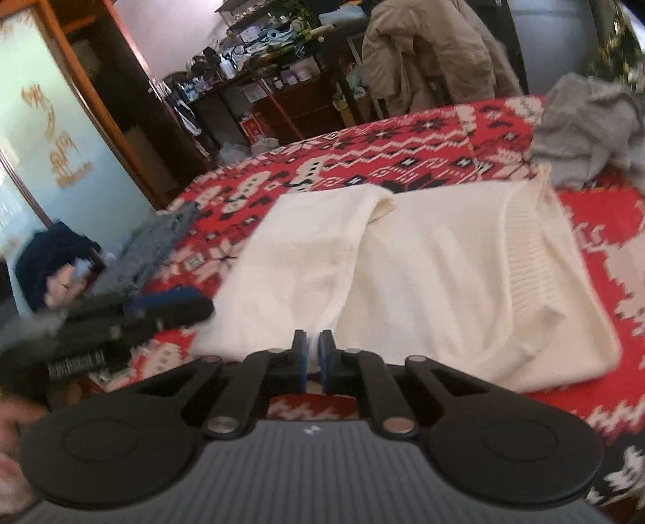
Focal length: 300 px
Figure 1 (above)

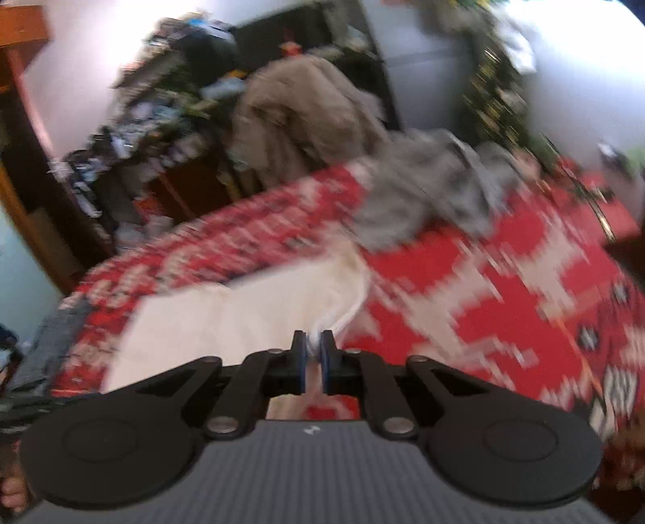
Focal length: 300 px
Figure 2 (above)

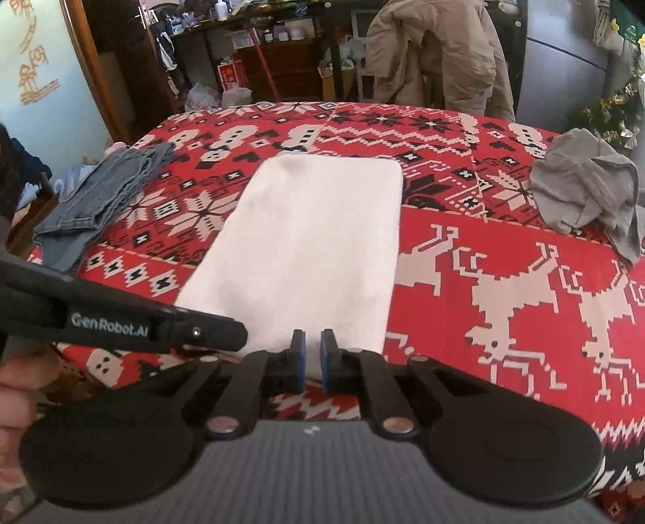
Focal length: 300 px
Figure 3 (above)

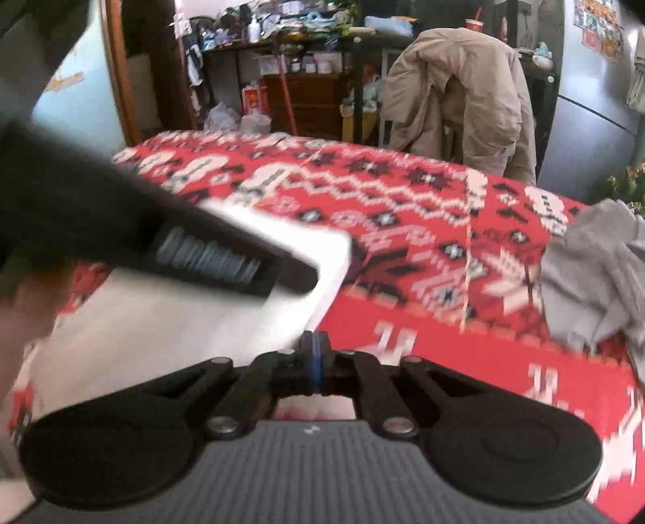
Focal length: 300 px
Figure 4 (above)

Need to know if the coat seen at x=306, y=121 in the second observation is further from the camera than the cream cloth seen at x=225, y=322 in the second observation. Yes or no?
Yes.
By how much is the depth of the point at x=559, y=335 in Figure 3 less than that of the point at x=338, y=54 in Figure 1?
1.30 m.
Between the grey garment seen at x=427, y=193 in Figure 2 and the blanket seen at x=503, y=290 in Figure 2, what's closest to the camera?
The blanket.
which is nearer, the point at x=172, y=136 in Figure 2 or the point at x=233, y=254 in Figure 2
The point at x=233, y=254 in Figure 2.
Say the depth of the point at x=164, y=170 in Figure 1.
2.43 m.
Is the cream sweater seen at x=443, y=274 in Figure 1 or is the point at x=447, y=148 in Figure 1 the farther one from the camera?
The point at x=447, y=148 in Figure 1.
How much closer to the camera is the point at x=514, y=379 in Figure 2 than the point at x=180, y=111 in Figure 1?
1.64 m.
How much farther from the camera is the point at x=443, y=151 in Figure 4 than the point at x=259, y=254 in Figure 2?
0.56 m.
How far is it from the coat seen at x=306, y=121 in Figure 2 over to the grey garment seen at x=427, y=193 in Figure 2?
0.81 m.
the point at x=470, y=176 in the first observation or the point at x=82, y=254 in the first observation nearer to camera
The point at x=470, y=176 in the first observation.
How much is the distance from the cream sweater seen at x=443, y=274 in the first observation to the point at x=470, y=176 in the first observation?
0.16 m.
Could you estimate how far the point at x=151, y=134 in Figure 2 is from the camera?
1.55 m.
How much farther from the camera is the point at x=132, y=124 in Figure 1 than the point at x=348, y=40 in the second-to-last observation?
0.57 m.
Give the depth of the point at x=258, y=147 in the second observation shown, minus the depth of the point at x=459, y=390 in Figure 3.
1.04 m.
